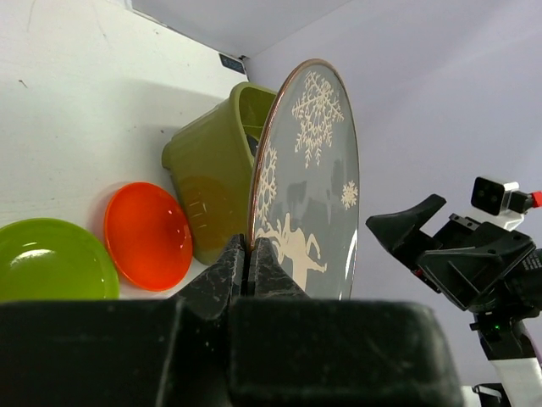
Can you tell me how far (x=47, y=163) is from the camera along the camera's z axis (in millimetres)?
374

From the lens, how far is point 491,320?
426 mm

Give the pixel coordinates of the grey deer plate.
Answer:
(313, 170)

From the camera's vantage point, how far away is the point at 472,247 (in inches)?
14.02

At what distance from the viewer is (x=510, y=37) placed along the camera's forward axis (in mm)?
679

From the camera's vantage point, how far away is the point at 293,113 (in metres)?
0.18

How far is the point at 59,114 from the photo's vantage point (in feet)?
1.32

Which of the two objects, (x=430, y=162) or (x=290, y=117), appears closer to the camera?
(x=290, y=117)

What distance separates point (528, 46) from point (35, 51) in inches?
34.11

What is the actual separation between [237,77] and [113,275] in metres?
0.62

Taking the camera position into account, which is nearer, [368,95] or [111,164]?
[111,164]

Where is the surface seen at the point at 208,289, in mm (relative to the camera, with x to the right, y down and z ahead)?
(-15, 21, 86)

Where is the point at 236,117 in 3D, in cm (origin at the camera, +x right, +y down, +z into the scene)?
(-3.6, -11.6, 43.3)

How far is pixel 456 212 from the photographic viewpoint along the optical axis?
0.77 metres

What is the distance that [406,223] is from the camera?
42.0cm

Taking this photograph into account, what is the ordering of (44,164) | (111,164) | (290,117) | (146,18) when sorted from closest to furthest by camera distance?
(290,117), (44,164), (111,164), (146,18)

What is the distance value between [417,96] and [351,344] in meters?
0.86

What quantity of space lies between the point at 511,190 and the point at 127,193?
467mm
